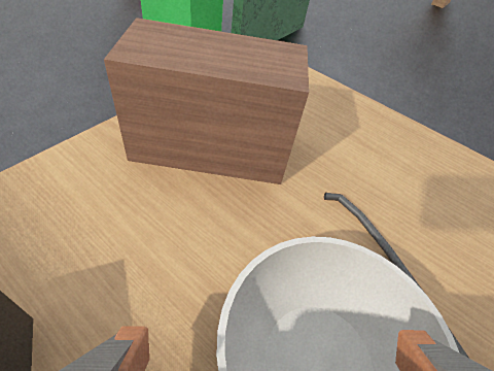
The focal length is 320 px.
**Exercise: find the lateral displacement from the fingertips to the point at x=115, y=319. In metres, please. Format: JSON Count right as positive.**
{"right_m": -0.072}

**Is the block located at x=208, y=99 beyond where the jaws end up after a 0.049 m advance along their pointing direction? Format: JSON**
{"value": true}

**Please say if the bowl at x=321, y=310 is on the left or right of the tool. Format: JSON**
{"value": "right"}

